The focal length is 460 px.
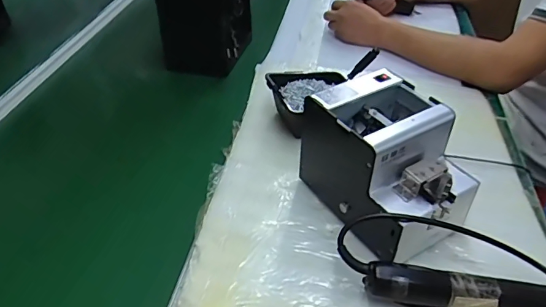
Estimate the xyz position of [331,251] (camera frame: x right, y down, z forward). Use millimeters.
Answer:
(70, 117, 545)

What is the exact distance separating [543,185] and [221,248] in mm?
862

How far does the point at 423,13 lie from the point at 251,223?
0.74 m

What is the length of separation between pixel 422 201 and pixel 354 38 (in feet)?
1.79

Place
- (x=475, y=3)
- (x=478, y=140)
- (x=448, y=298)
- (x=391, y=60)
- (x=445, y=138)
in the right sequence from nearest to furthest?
(x=448, y=298) → (x=445, y=138) → (x=478, y=140) → (x=391, y=60) → (x=475, y=3)

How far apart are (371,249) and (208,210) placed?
0.21 meters

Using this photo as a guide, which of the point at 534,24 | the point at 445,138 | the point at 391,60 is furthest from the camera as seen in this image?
the point at 391,60

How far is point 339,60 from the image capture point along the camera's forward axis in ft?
2.92

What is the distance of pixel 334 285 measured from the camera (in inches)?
19.99

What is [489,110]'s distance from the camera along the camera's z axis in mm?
771

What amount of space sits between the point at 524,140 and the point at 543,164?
0.08m

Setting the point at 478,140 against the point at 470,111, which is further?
the point at 470,111

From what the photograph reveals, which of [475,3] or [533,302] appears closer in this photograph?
[533,302]

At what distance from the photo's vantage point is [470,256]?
539 mm

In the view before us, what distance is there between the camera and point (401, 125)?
49.2 cm

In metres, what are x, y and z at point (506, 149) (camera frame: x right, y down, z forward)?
(0.351, -0.006, 0.687)

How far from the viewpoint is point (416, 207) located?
0.49m

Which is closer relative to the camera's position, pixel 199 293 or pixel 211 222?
pixel 199 293

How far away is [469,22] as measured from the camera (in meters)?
1.14

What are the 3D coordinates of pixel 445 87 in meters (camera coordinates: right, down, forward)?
(0.310, -0.119, 0.824)

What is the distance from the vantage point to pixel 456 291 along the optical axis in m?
0.46

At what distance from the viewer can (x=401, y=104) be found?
57.9 cm

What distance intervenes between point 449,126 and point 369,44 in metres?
0.48
